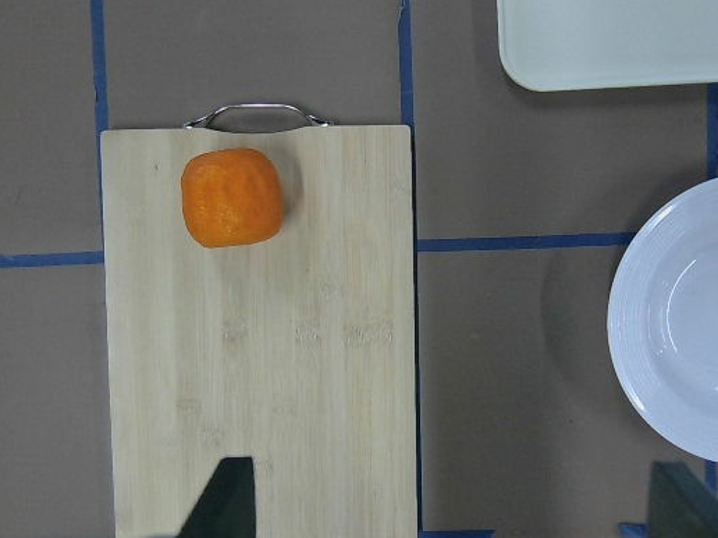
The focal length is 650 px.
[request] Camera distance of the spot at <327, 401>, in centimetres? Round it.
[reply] 51 centimeters
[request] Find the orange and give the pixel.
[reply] <231, 199>
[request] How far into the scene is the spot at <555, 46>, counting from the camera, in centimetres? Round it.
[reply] 50 centimeters
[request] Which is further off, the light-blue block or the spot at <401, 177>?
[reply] no light-blue block in this image
